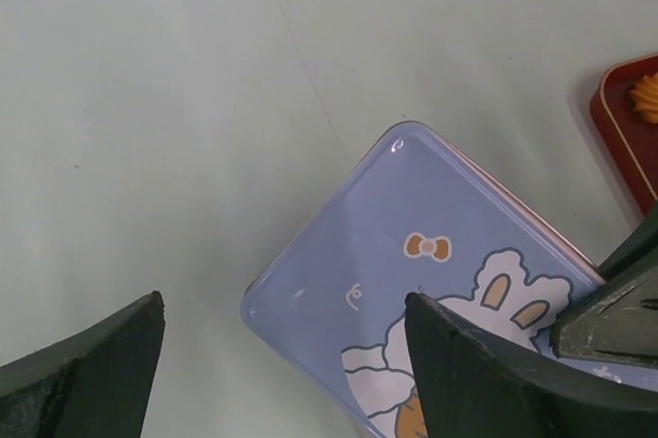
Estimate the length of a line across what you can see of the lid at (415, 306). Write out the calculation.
True size ≈ 11.5 cm
Edge pixels: (336, 399), (513, 195)
Size in the image = √((513 - 336)² + (399 - 195)²) = 270 px
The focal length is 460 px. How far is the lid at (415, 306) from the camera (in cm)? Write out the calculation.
Depth = focal length · true size / size in the image = 460 · 11.5 / 270 = 19.6 cm
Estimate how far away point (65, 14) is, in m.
0.318
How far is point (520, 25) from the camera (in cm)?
35.6
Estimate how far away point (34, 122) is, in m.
0.297
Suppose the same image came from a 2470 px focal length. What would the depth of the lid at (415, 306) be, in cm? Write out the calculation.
Depth = focal length · true size / size in the image = 2470 · 11.5 / 270 = 105.2 cm
